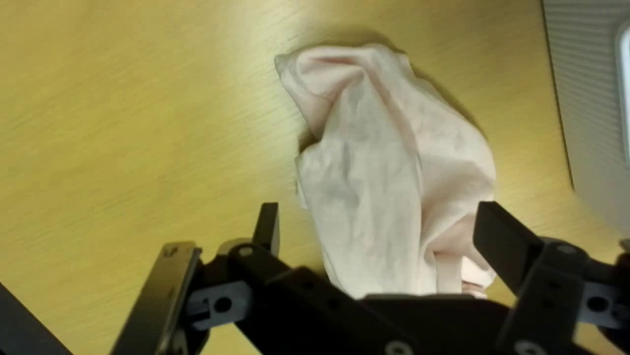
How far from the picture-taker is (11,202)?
15.47 inches

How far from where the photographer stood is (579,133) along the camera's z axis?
29.6 cm

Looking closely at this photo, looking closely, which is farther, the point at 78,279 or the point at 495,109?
the point at 78,279

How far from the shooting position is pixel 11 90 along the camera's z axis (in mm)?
340

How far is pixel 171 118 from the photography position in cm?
34.5

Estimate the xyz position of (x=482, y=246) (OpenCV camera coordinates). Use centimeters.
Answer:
(6.9, 2.8, 15.1)

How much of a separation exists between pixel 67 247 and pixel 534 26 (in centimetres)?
52.2

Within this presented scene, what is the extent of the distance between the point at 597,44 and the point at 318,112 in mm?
206

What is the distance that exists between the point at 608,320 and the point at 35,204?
0.485 m

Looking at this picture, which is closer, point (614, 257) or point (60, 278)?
point (614, 257)

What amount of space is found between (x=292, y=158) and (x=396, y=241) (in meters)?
0.127

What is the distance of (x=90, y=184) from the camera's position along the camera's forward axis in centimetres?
37.9

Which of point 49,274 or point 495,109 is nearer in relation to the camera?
point 495,109

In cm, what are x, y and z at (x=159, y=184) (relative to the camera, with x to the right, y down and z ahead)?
(-16.3, 0.5, 37.6)

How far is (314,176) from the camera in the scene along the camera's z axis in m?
0.327

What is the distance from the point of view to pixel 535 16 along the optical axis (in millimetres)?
296

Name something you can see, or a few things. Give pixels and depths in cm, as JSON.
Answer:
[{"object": "pink cloth", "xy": [368, 172], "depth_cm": 31.4}]

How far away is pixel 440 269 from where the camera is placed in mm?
355
